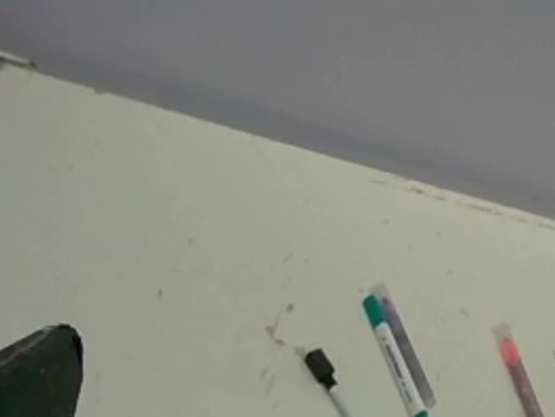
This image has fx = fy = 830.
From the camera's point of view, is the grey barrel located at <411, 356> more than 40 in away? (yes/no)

No

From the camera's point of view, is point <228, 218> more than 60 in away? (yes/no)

No

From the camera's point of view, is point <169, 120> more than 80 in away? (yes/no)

No

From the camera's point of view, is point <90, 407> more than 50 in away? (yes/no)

No

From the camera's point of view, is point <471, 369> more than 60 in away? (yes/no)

No

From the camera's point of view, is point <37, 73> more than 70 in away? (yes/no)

No

